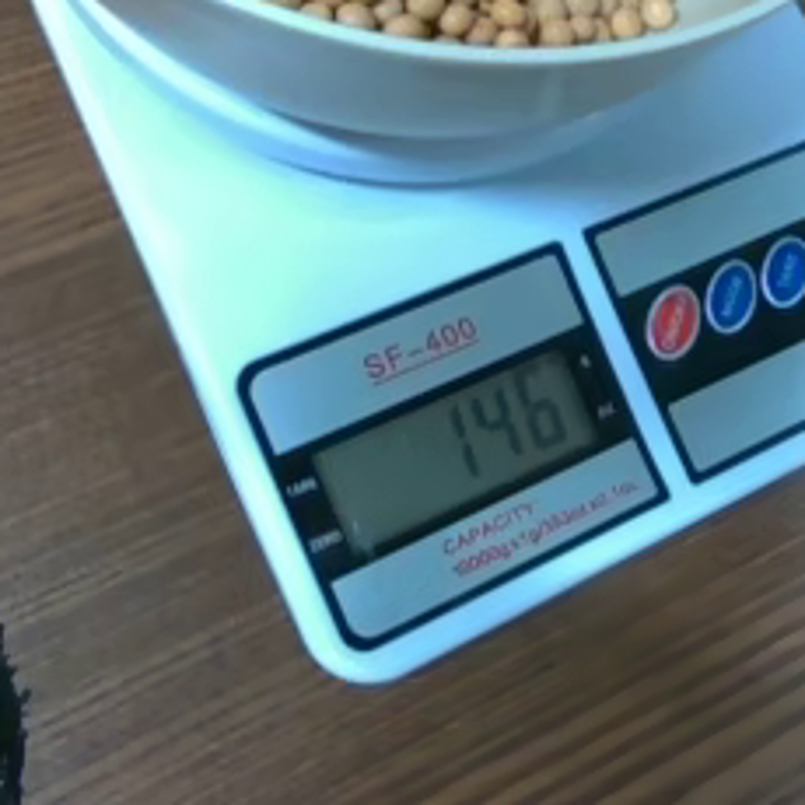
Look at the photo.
Tell me how wide the display is. [centimetres]
2.1 centimetres.
Measure longest side of the display.
A: 5.2 centimetres
B: 2.6 centimetres
C: 1.3 centimetres
D: 10.3 centimetres
A: 5.2 centimetres
How far away from the viewer does the display sit?
A: 44.6 centimetres
B: 10.4 centimetres
C: 21.5 centimetres
C: 21.5 centimetres
depth from camera for the scale
A: 11.0 centimetres
B: 22.3 centimetres
C: 45.2 centimetres
B: 22.3 centimetres
